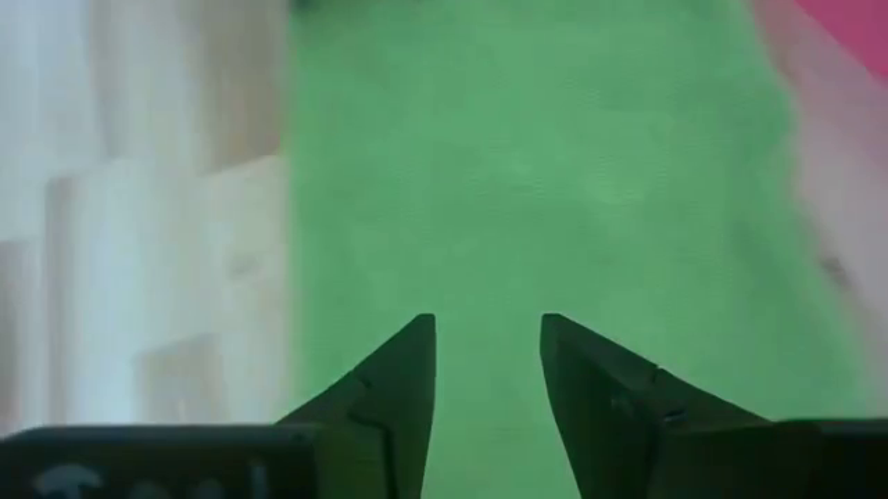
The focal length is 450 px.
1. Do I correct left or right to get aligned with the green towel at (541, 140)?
right
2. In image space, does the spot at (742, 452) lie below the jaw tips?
yes
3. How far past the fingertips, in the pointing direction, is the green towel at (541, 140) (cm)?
10
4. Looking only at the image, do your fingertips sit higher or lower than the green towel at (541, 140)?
lower
